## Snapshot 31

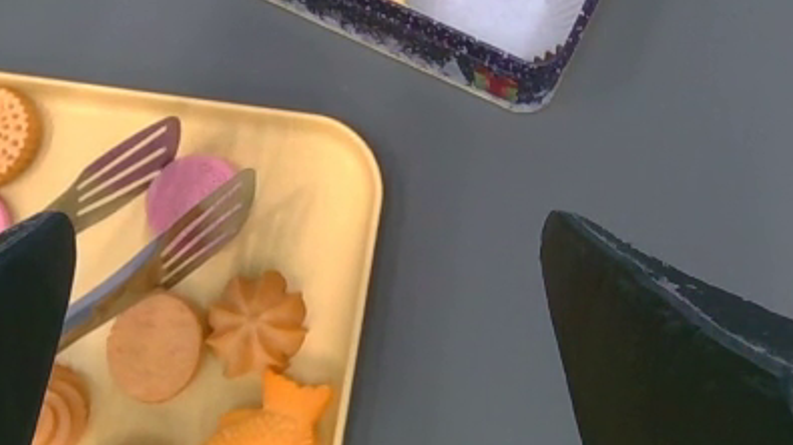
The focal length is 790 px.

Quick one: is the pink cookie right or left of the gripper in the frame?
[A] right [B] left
[B] left
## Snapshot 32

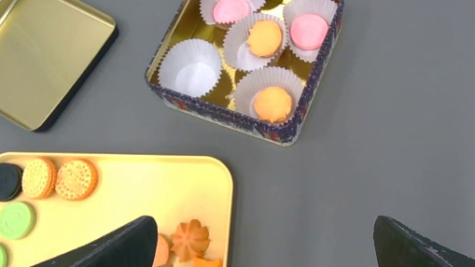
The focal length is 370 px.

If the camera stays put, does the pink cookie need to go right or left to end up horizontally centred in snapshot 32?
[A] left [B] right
[A] left
